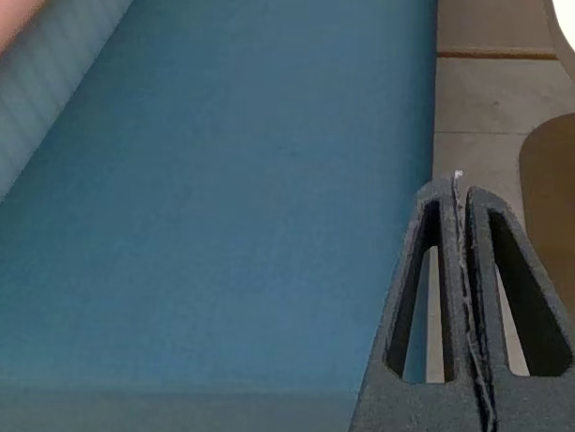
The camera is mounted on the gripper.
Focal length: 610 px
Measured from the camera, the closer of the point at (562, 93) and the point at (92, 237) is the point at (92, 237).
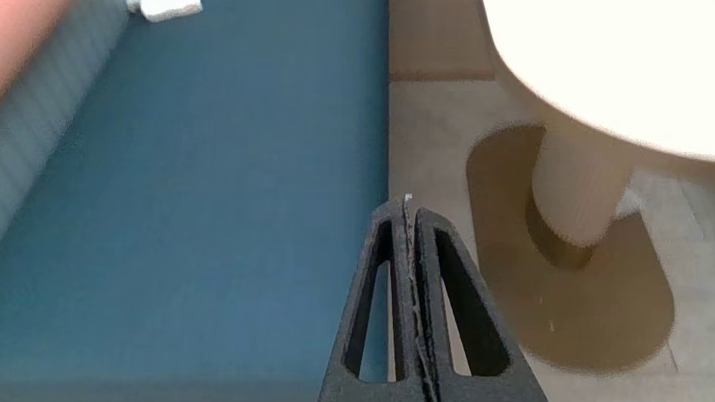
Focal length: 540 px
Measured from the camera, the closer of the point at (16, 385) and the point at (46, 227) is the point at (16, 385).
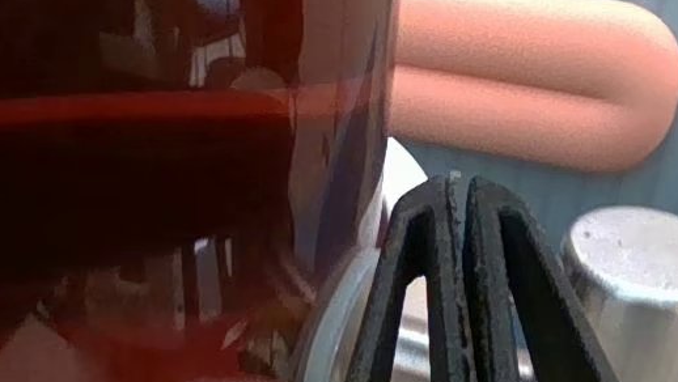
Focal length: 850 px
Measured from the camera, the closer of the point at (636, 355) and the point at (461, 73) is the point at (636, 355).
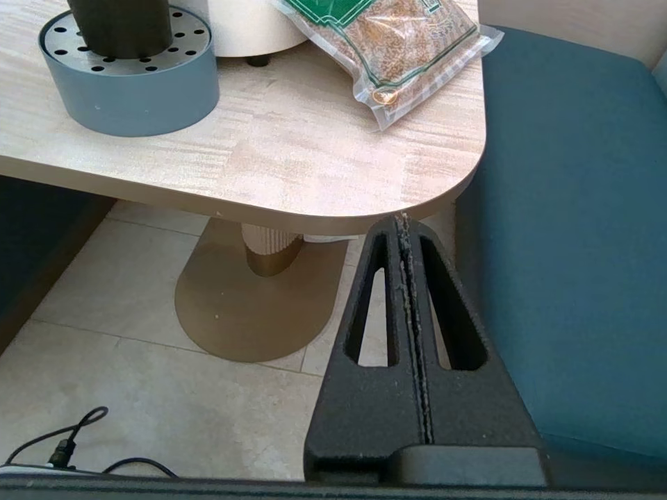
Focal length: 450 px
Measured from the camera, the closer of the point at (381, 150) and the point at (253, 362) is the point at (381, 150).
